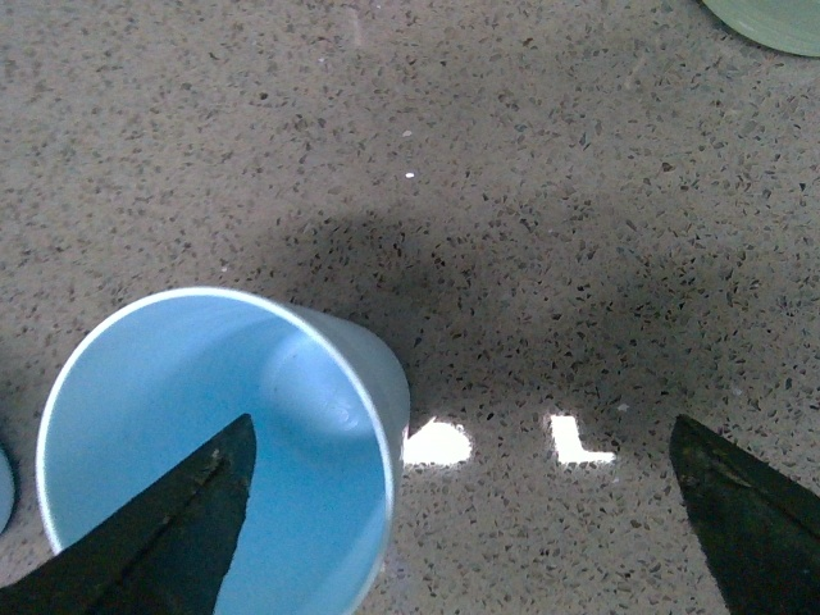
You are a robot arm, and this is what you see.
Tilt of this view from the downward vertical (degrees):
9°
